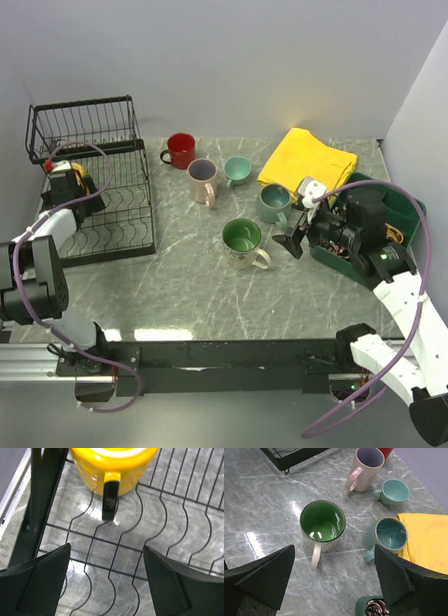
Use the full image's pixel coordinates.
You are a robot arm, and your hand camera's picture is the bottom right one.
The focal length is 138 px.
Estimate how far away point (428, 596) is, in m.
0.059
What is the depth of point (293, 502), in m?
0.427
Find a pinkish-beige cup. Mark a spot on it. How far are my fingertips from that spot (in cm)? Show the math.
Where the fingertips would meet: at (333, 548), depth ≈ 14.9 cm
Pinkish-beige cup: at (365, 467), depth ≈ 37.5 cm
Ahead = object depth - fingertip depth = 37.5 - 14.9 = 22.6 cm
Right of the fingertips ≈ 8.0 cm
Down from the fingertips ≈ -19.3 cm
Distance = √(ahead² + right² + down²) = √(22.6² + 8.0² + (-19.3)²) = 30.8 cm
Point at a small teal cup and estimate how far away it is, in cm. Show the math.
Pixel: (394, 490)
Edges: (382, 502), (403, 482)
Size in pixels = √((403 - 382)² + (502 - 482)²) = 29 px
Physical size ≈ 9.4 cm
Depth = focal length × physical size / size in pixels = 138 × 9.4 / 29 = 44.7 cm
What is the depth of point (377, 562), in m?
0.134
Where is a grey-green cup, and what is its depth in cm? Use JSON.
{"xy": [386, 535], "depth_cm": 42.6}
